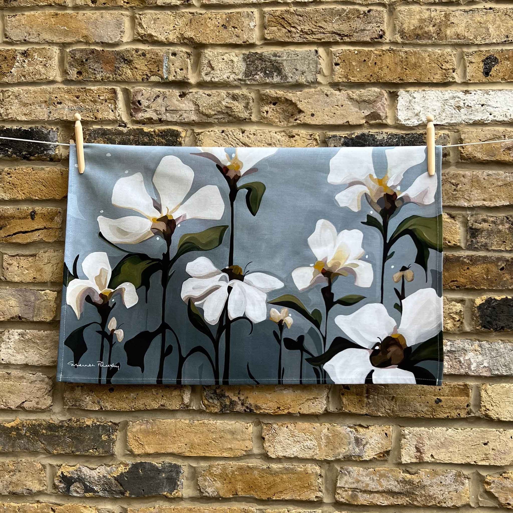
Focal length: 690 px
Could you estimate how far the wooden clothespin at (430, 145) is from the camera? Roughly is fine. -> Roughly 1.19 m.
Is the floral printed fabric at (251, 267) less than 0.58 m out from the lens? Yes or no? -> no
